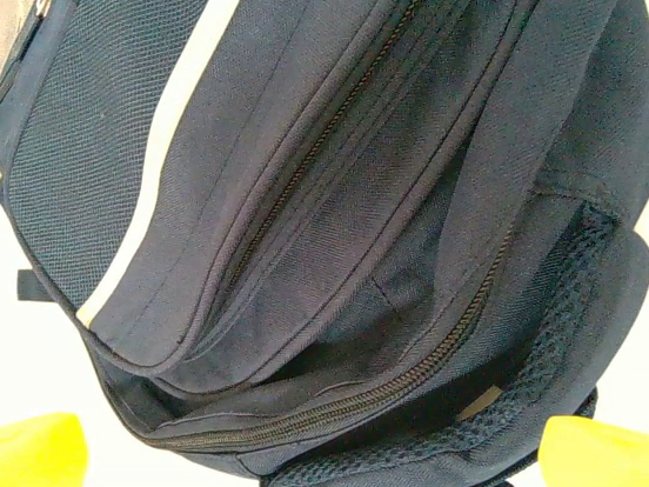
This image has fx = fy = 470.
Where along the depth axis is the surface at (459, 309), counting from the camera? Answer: 125 mm
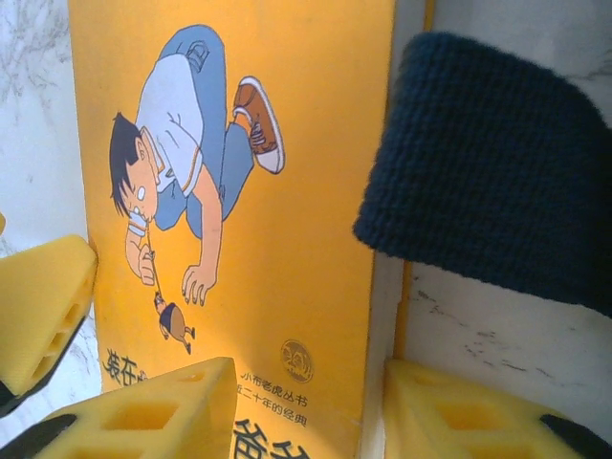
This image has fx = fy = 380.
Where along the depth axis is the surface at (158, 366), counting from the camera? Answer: 134 mm
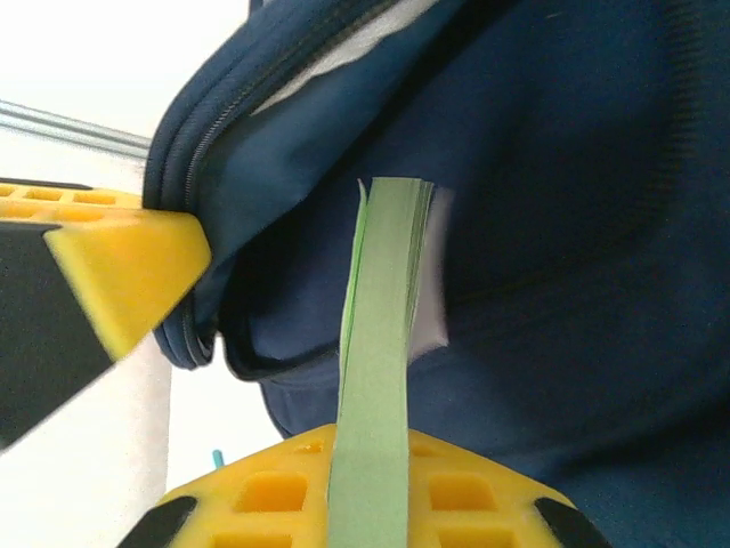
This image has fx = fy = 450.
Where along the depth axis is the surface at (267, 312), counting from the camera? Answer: 191 mm
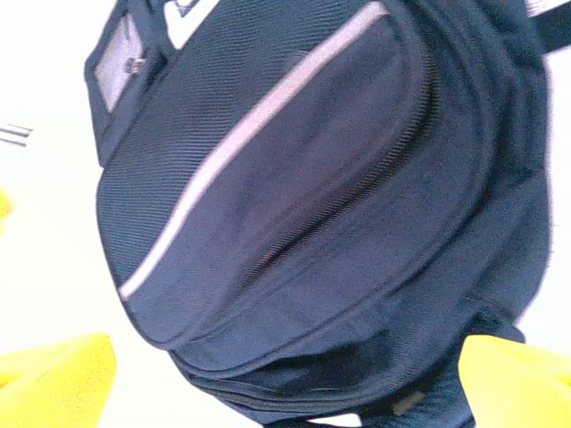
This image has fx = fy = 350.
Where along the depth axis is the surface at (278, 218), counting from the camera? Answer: 177 mm
